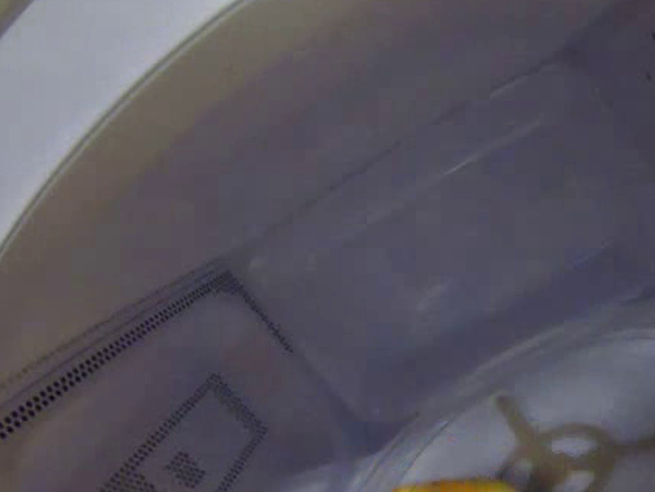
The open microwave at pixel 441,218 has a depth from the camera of 28.0 centimeters.
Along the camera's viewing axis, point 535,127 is 25.4 centimeters out.
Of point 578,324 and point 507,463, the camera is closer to point 507,463.
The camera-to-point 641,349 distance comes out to 20.8 centimeters.
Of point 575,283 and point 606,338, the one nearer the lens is point 606,338.
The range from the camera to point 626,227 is 25.9 centimeters.
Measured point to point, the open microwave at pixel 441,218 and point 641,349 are 13.7 centimeters apart.
